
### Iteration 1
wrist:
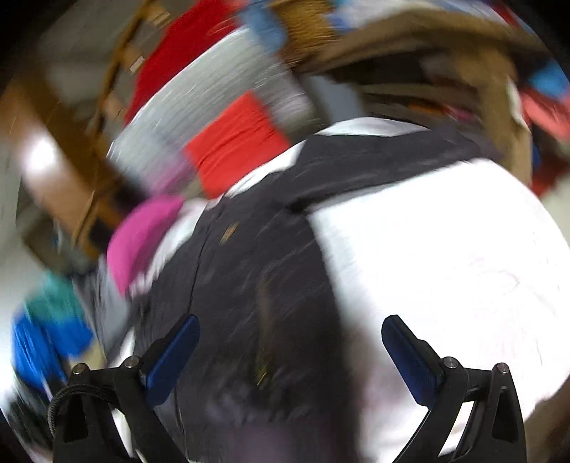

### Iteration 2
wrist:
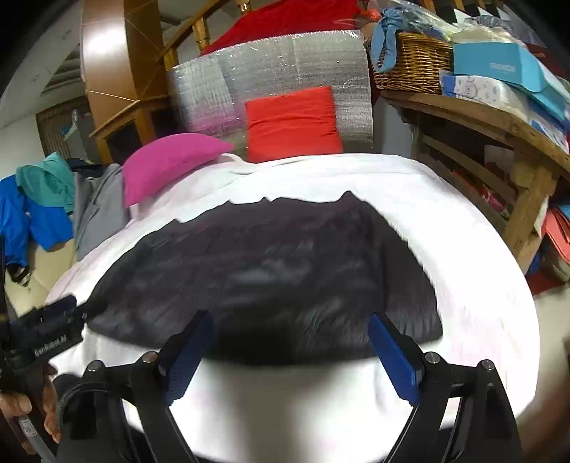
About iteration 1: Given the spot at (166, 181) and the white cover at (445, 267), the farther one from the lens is the spot at (166, 181).
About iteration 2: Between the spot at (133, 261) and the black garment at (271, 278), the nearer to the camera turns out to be the black garment at (271, 278).
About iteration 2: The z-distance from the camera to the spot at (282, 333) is 23cm.
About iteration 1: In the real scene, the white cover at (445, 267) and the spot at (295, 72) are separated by 105cm, point to point.
